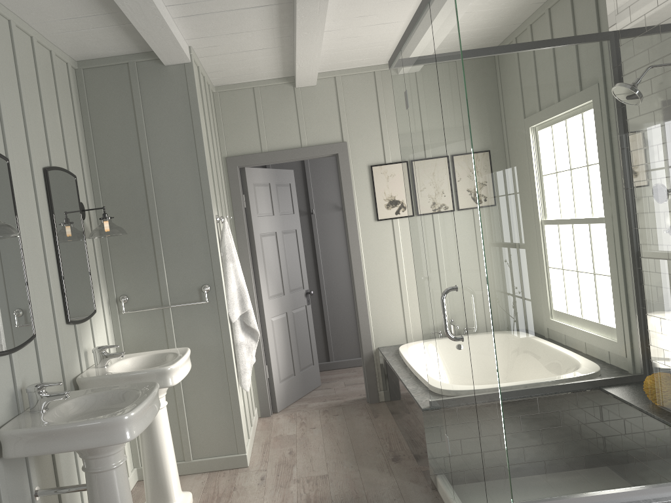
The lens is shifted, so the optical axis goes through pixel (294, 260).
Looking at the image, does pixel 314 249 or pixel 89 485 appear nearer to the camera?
pixel 89 485

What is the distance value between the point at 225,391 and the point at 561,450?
2.33 m

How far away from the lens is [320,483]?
11.4 ft

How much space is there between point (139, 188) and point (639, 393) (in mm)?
2987

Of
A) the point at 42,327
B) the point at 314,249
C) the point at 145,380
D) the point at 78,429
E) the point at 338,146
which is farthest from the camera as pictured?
the point at 314,249

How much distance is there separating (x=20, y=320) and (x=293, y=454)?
215cm

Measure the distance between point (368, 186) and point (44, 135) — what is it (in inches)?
102

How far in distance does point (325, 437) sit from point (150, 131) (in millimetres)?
2465

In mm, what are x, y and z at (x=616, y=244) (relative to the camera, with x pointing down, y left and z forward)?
(-54, -1081, 1944)

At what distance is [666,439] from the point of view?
77.9 inches

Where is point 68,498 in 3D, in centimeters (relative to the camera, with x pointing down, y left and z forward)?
(117, 111, 284)

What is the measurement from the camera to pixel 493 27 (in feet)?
6.26

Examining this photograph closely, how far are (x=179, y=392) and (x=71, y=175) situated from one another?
1.55 m

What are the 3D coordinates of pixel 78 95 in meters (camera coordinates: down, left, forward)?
(-1.06, 1.39, 3.73)

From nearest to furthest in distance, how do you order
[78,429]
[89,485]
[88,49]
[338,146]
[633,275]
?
[633,275], [78,429], [89,485], [88,49], [338,146]

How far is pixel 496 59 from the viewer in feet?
6.28

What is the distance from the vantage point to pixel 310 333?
5532 mm

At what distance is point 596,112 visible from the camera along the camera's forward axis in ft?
6.31

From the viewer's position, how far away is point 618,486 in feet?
6.51

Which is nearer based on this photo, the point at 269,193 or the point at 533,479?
the point at 533,479

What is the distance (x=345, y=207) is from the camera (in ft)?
15.7

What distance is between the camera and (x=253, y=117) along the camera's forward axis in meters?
4.77

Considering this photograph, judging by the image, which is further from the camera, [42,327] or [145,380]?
[145,380]
